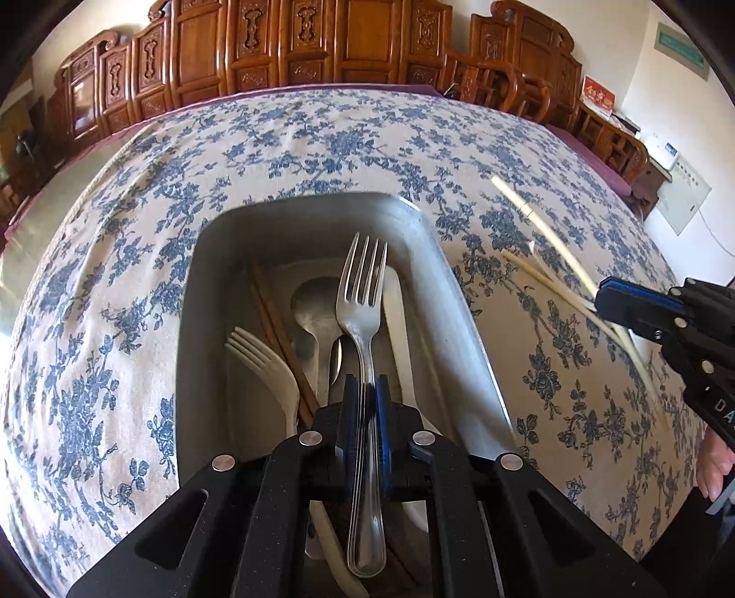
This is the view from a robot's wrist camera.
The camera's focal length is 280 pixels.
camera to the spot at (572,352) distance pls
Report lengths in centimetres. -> 17.1 centimetres.
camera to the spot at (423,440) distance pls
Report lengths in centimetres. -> 7.8 centimetres.
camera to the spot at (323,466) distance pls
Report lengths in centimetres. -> 7.2 centimetres.
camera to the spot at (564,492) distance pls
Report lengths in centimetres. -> 11.7 centimetres.
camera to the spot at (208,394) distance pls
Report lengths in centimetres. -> 11.1 centimetres.
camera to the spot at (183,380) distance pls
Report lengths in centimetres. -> 9.1 centimetres.
